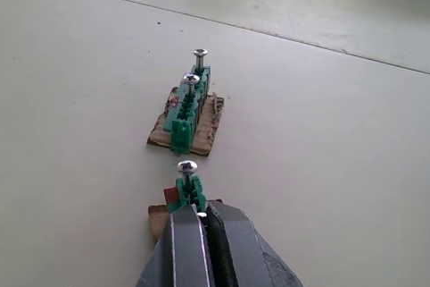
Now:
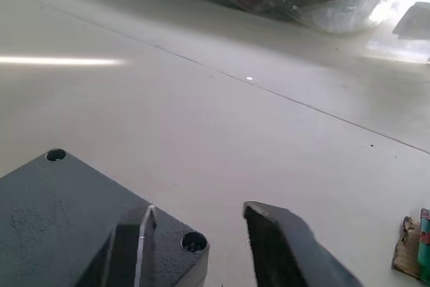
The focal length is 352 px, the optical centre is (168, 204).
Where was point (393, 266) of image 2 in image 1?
[148, 141]
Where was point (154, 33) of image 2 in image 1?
out of view
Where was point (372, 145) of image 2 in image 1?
[159, 22]
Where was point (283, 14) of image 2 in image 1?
out of view
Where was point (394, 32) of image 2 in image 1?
out of view
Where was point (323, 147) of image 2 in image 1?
[102, 33]
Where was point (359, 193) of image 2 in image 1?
[130, 73]
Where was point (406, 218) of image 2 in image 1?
[173, 89]
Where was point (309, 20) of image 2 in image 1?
out of view
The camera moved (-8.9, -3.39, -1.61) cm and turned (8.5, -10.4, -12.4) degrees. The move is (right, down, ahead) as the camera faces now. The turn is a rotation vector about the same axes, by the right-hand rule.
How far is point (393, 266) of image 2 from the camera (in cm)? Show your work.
In image 1: (148, 141)
Lens distortion: small
Without the rotation = (148, 141) rotated by (-8.5, 10.4, 12.4) degrees = (220, 197)
Disparity in x = 220 - 393 = -173 px
Pixels from centre = 220 - 168 = 52 px
Depth = (focal length * move right - pixels from centre * move ahead) / disparity = (352 * (-8.9) - 52 * (-1.61)) / (-173) = (-3132.8 - (-83.72)) / (-173) = -3049.08 / (-173) = 17.6 cm
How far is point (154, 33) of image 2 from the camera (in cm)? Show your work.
In image 1: out of view, so can't triangulate
Estimated depth: about 38.7 cm
